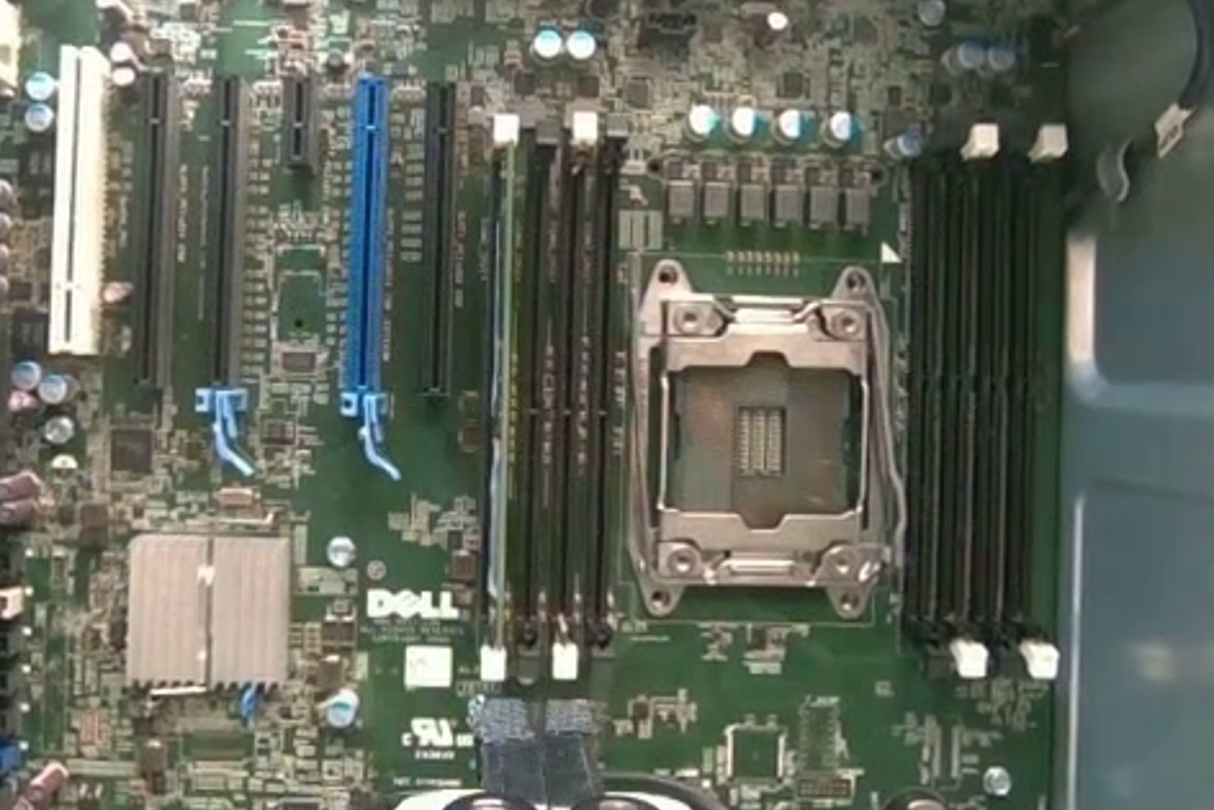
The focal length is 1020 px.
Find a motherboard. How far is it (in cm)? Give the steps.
Position in the image: (459, 299)
Edge pixels: (16, 369), (921, 381)
Apparent span = sqrt((921 - 16)^2 + (381 - 369)^2) = 905 px
Physical span: about 26.5 cm
Depth = focal length * physical span / apparent span = 1020 * 26.5 / 905 = 29.9 cm
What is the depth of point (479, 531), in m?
0.298
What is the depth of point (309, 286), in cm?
29.9
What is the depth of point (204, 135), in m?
0.298
